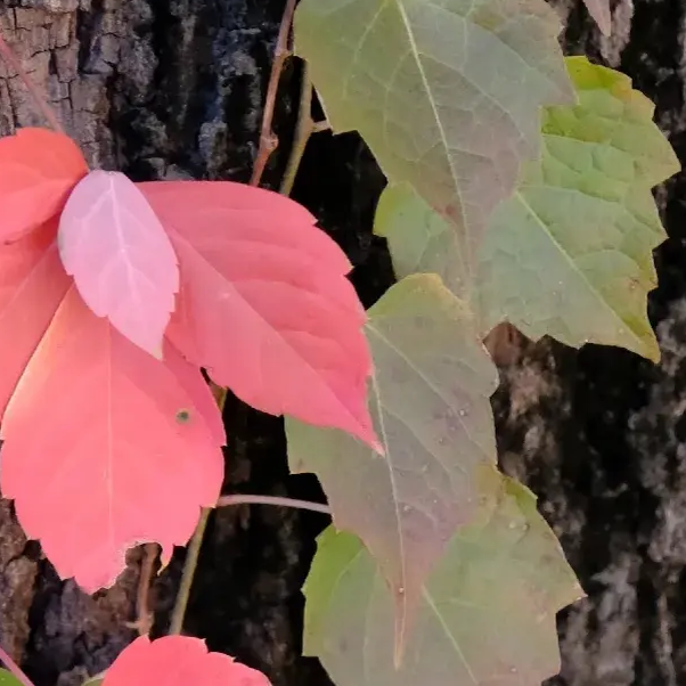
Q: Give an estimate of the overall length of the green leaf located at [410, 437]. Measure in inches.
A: 2.1
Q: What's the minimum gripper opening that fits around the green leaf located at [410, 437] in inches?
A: 1.2
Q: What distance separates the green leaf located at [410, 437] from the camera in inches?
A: 14.2
